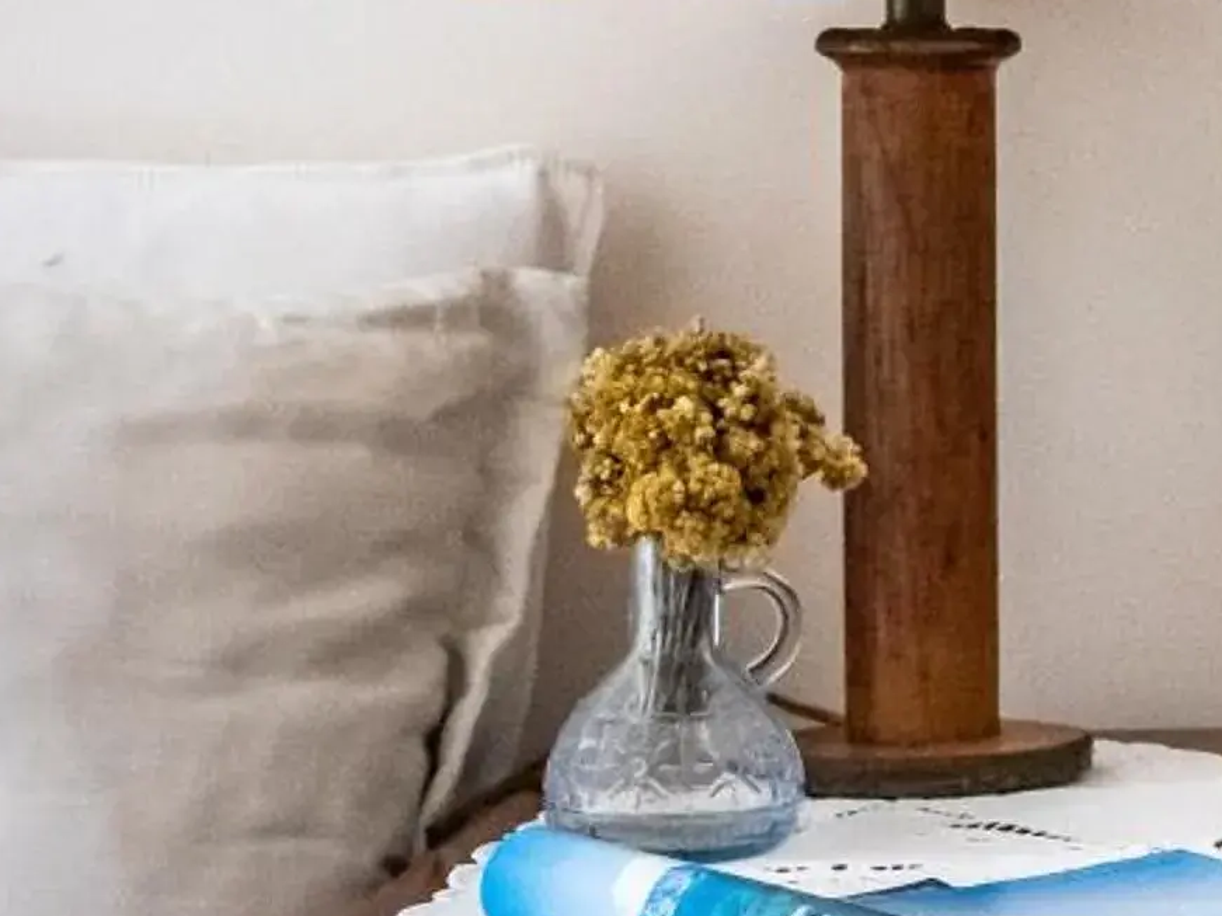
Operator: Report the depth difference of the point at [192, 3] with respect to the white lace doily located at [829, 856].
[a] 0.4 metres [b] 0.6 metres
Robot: a
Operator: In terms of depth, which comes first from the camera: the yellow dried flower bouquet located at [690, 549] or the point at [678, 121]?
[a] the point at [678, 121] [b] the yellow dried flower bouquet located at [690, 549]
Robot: b
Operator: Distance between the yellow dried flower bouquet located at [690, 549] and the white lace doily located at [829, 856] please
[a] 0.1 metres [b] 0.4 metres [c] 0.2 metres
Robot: a
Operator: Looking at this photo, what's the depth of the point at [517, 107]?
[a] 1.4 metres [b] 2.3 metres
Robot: b
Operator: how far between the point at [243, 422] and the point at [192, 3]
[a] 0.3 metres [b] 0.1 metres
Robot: a
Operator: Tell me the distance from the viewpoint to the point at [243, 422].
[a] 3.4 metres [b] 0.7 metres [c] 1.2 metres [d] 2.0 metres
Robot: d
